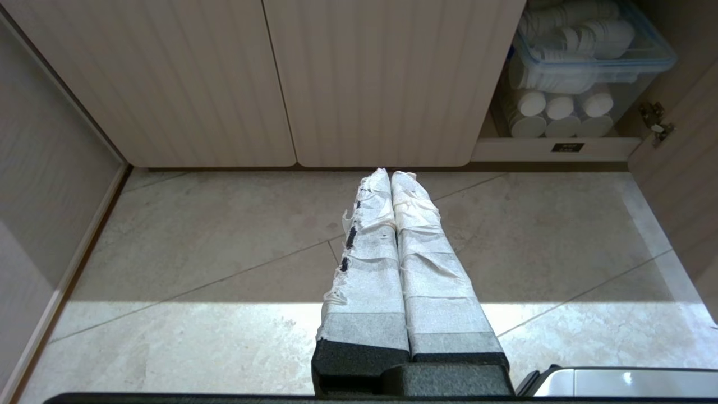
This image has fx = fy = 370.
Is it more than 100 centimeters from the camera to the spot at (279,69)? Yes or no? No
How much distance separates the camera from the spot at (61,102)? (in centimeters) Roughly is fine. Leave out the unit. 77
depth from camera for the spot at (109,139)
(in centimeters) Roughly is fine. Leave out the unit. 92
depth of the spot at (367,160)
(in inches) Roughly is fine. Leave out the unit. 36
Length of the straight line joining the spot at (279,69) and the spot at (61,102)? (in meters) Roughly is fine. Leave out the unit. 0.49
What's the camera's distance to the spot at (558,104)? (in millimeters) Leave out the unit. 840
